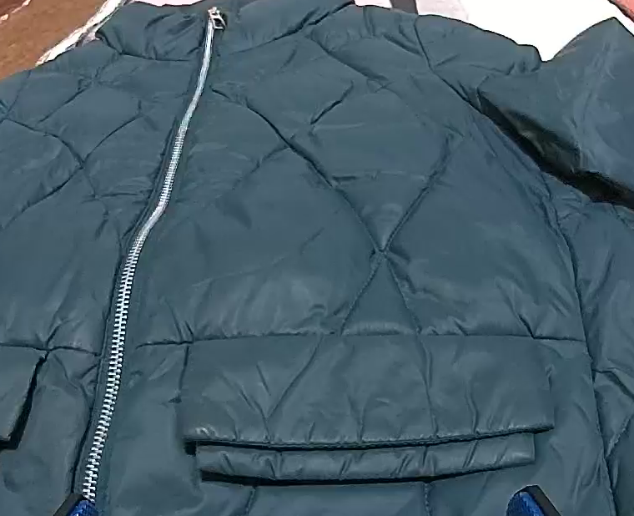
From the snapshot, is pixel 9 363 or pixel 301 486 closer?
pixel 301 486

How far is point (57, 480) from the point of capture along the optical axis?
159 mm

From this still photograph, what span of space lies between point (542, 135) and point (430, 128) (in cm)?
6.7

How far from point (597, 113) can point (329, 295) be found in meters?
0.20

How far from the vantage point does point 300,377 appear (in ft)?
0.59

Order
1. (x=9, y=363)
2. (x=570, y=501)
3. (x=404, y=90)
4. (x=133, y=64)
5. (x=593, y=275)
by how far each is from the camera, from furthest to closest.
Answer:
(x=133, y=64) → (x=404, y=90) → (x=593, y=275) → (x=9, y=363) → (x=570, y=501)

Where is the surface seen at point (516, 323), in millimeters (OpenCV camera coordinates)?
(83, 24, 198)

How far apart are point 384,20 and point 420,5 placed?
12.2cm

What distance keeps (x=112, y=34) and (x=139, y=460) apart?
415mm

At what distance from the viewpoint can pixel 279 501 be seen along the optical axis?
15.6 centimetres

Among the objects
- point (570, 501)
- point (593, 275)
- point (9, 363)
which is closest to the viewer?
point (570, 501)

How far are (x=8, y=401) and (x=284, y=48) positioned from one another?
328 mm

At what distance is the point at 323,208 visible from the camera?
0.816 ft

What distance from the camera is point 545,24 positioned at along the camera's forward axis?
1.546ft

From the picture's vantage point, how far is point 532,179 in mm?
269

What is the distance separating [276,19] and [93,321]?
1.060ft

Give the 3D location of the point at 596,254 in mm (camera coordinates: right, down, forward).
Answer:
(136, -7, 223)

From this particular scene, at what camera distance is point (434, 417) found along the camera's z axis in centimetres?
16.7

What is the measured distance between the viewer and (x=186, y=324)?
0.653 feet

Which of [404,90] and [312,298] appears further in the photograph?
[404,90]

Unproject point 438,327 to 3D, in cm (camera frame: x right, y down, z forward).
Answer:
(4.8, 2.6, 19.6)

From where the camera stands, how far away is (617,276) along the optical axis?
209 mm

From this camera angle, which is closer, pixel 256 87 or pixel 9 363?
pixel 9 363
